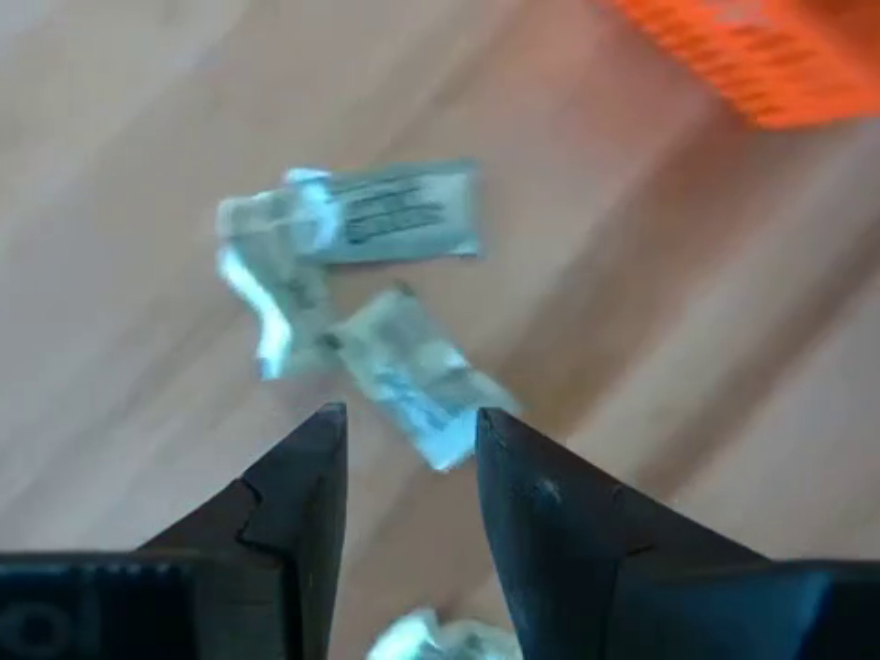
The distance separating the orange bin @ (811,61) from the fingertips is 15.6 cm.
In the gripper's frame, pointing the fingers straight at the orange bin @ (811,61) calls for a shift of 11.2 cm to the right and 7.1 cm up.
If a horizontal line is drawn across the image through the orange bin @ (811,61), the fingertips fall below it.
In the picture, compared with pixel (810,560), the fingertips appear higher.
